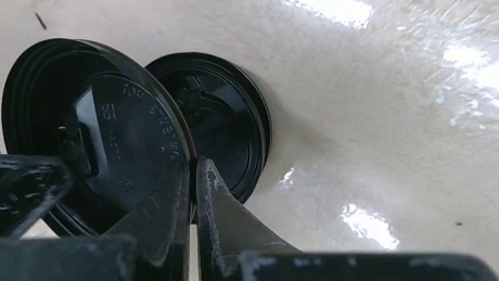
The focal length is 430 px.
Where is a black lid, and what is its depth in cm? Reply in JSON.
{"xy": [222, 104], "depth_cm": 23.8}
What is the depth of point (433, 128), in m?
0.215
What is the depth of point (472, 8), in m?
0.203
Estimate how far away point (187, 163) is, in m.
0.139
